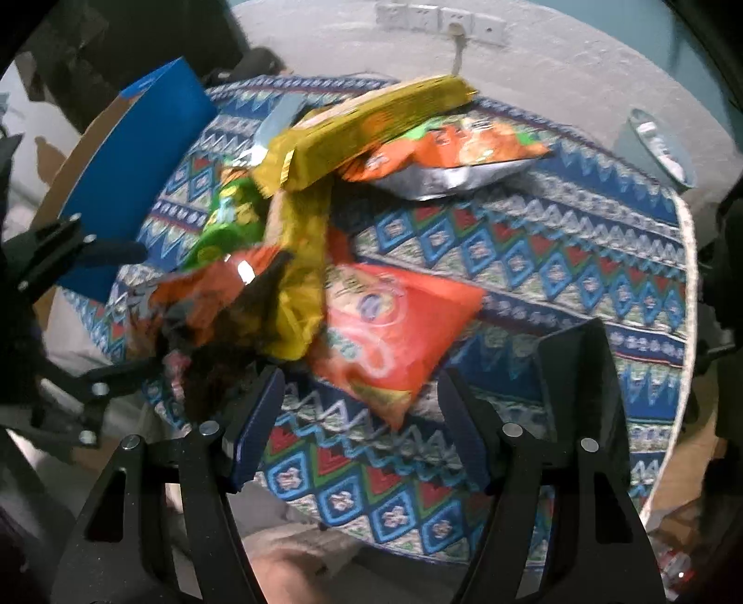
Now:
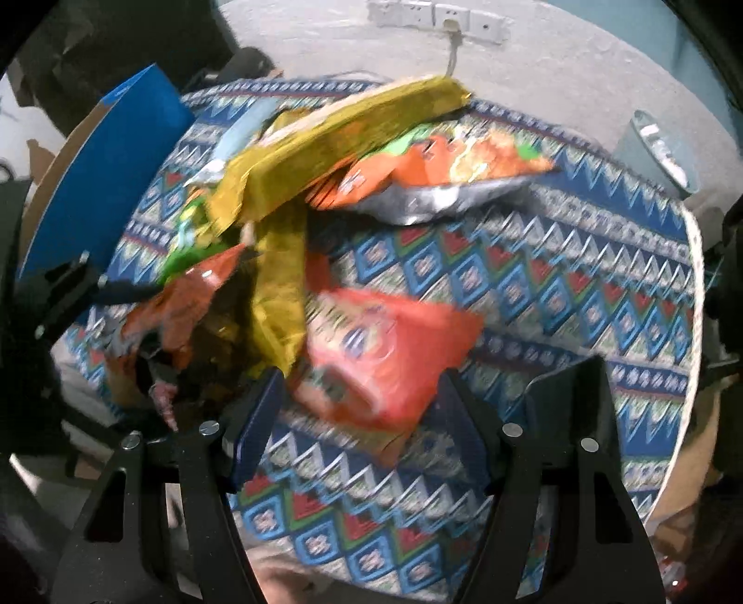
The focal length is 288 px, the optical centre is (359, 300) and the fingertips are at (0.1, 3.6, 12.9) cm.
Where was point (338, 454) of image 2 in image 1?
[362, 408]
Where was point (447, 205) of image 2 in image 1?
[458, 184]
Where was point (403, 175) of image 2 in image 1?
[421, 157]
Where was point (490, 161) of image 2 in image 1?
[494, 146]
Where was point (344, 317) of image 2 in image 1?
[360, 285]
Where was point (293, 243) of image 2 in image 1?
[318, 218]
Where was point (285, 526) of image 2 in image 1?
[309, 483]
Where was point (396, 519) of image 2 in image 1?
[418, 472]
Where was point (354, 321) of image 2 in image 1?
[369, 289]
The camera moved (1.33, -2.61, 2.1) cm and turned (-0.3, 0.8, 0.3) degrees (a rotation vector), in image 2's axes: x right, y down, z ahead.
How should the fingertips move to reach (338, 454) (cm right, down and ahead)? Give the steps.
In image 1: (362, 408)
Lens distortion: too large to triangulate
Depth by eye ~ 16.4 cm
Right of the camera ~ -1.3 cm
Down from the camera ~ 9.8 cm
From the fingertips = (right, down, depth) - fingertips = (-1.3, 9.8, 16.4) - (0.1, 3.6, 12.9) = (-1.4, 6.2, 3.5) cm
Between the fingers? no
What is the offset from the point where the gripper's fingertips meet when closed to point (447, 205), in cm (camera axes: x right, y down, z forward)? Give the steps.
In image 1: (458, 184)
Lens distortion: too large to triangulate
Depth by eye ~ 17.0 cm
Right of the camera ~ 5.6 cm
Down from the camera ~ -6.1 cm
From the fingertips = (right, down, depth) - fingertips = (5.6, -6.1, 17.0) - (0.1, 3.6, 12.9) = (5.5, -9.7, 4.1) cm
Between the fingers? no
